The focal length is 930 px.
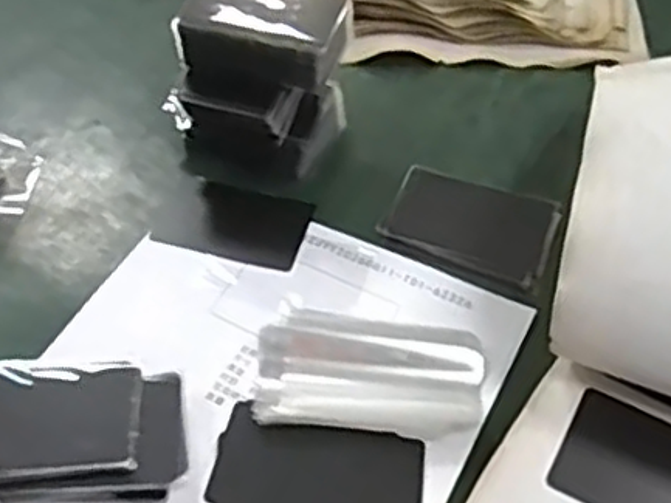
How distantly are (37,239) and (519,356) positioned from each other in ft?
0.884

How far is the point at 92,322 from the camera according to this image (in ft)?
1.587

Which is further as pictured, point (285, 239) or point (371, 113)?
point (371, 113)

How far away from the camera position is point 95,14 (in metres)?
0.661

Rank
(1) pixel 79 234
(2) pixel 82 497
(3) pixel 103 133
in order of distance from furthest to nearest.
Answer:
(3) pixel 103 133, (1) pixel 79 234, (2) pixel 82 497

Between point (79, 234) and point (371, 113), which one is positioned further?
point (371, 113)

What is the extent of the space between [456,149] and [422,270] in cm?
9.4

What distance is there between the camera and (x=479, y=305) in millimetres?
499

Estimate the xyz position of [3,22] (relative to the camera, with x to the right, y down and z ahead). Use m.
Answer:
(-0.240, -0.166, 0.653)

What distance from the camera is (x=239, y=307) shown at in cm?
49.2

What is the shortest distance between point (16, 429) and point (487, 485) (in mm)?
208

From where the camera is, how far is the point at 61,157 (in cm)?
55.4

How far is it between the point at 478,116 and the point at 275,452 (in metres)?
0.262

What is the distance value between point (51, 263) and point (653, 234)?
307 millimetres

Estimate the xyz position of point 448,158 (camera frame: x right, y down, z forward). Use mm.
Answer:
(68, -56, 565)

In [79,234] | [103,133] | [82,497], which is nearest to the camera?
[82,497]

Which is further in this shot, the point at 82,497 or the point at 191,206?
the point at 191,206

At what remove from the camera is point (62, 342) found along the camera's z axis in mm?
475

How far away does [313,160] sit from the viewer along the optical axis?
557 millimetres

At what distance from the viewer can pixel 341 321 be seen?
0.488m

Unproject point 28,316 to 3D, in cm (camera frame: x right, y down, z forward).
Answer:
(-16.2, 3.5, 48.5)

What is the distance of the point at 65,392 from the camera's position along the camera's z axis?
42.5 centimetres

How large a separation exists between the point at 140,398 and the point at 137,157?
0.597 feet
